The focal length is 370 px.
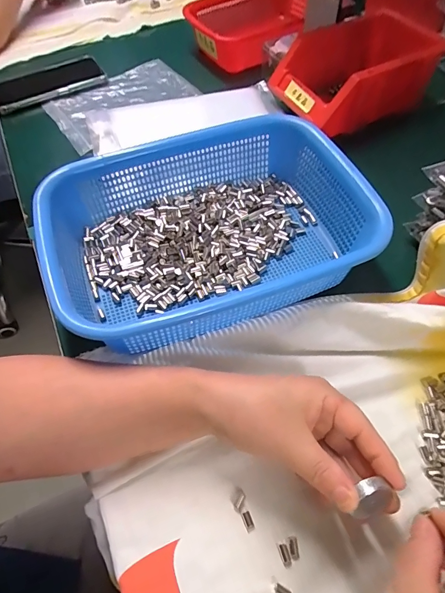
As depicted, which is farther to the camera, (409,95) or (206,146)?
(409,95)

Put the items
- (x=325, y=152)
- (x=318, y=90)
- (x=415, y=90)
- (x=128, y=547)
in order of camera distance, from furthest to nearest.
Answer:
(x=318, y=90) > (x=415, y=90) > (x=325, y=152) > (x=128, y=547)

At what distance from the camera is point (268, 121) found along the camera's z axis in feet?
1.307

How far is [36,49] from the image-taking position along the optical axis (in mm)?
673

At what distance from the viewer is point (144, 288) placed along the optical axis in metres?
0.361

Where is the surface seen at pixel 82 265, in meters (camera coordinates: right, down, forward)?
(-0.141, -0.031, 0.378)

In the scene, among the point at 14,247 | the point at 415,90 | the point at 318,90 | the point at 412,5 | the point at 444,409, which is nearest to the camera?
the point at 444,409

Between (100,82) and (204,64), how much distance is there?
0.577ft

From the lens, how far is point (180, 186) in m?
0.421

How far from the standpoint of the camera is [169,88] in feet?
1.904

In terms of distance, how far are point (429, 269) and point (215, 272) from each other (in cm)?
19.2

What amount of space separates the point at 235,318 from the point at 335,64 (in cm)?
41.3

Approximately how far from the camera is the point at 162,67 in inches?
23.92

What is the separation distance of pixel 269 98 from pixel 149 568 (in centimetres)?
56.6

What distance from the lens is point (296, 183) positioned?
43.1 centimetres

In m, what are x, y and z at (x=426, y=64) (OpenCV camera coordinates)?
(0.239, -0.271, 0.456)

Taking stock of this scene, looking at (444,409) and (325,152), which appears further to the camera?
(325,152)

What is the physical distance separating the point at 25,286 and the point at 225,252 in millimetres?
1211

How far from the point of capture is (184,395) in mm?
249

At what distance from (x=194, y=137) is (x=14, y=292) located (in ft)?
3.990

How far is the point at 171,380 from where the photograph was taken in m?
0.258

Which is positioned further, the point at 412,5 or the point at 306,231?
the point at 412,5

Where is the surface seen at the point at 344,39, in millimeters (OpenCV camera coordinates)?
(157, -329, 501)
